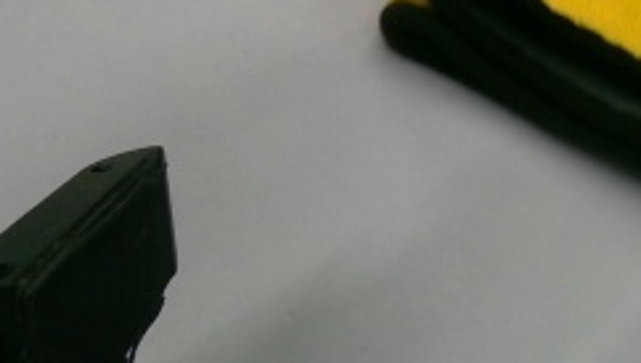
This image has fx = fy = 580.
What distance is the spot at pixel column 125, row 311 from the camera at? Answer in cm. About 8.4 cm.
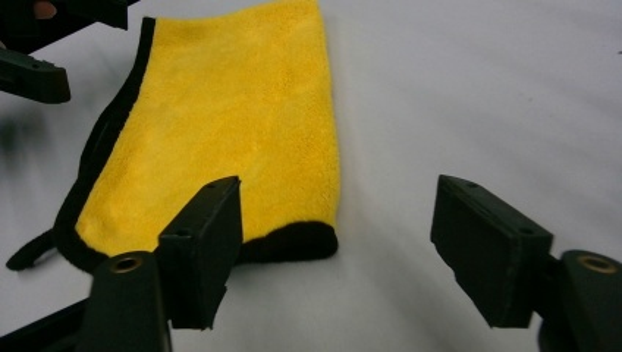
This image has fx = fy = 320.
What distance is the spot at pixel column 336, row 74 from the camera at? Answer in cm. About 22.5 cm.
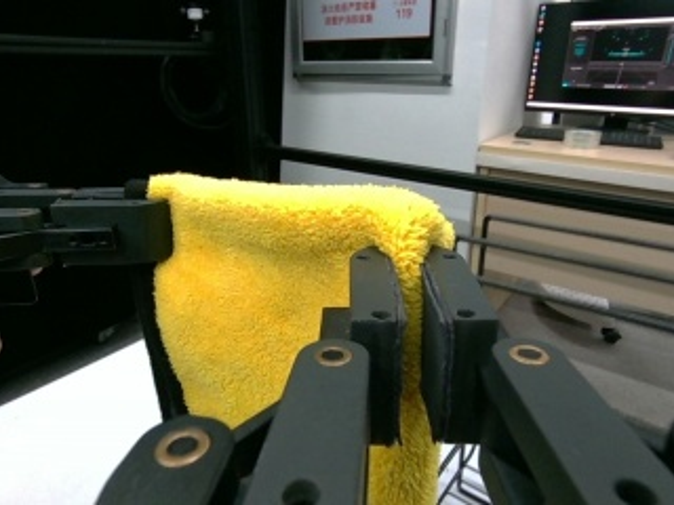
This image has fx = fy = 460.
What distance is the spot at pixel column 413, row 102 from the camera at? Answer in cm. About 147.5 cm.
